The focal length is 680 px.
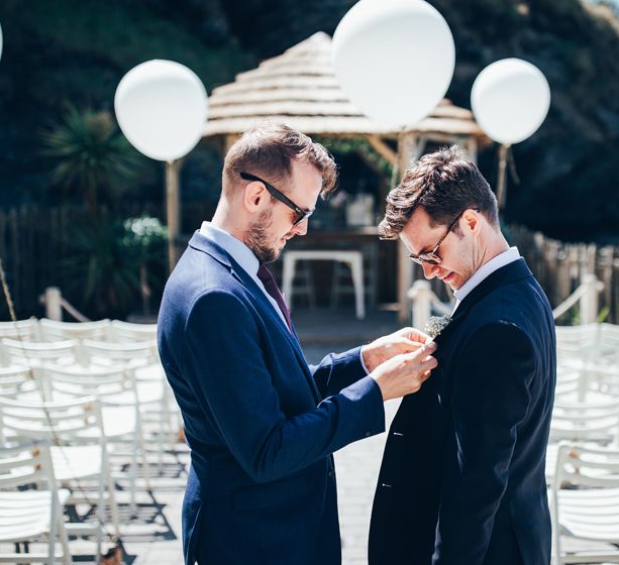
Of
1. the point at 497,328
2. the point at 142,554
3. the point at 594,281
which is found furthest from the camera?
the point at 594,281

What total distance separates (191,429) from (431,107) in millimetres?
3225

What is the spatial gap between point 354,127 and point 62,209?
6.54 metres

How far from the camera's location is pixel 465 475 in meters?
1.76

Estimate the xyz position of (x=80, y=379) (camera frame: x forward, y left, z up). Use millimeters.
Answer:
(4691, 1602, -681)

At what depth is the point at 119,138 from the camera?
13666 mm

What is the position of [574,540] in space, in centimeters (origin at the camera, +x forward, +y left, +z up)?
(429, -165, -161)

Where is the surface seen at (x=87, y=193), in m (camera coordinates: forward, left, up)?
(13.52, 4.48, 1.80)

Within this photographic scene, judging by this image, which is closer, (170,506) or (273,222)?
(273,222)

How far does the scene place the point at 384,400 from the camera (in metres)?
1.94

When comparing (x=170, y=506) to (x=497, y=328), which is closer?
(x=497, y=328)

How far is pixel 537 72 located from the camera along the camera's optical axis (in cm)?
746

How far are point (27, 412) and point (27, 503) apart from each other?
0.65 meters

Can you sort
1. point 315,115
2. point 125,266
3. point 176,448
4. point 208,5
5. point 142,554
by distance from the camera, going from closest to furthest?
point 142,554 < point 176,448 < point 315,115 < point 125,266 < point 208,5

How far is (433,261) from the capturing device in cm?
204

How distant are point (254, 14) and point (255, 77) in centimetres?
1121

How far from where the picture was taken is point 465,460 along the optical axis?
5.79ft

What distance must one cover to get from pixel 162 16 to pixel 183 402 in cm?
2076

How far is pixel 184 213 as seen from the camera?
15213 mm

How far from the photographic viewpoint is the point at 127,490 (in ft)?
16.4

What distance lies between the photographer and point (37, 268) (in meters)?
13.2

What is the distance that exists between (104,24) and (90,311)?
1021 centimetres

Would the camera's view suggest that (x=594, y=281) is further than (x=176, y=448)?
Yes
